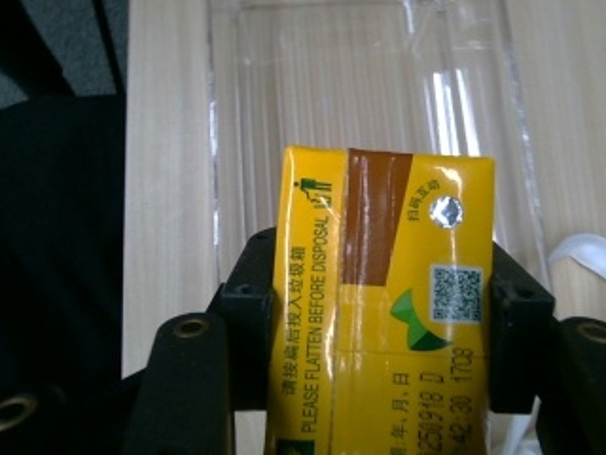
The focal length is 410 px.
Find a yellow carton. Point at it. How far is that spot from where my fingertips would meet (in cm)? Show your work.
Where the fingertips would meet: pixel (359, 251), depth ≈ 11.2 cm
Yellow carton: pixel (385, 251), depth ≈ 7.6 cm
Forward = object depth - fingertip depth = 7.6 - 11.2 = -3.6 cm
Right of the fingertips ≈ 0.2 cm
Down from the fingertips ≈ -0.2 cm
Straight-line distance = sqrt(forward^2 + right^2 + down^2) = sqrt((-3.6)^2 + 0.2^2 + (-0.2)^2) = 3.6 cm
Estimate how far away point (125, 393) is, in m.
0.065
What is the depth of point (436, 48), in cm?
29.1
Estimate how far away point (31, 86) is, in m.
0.455
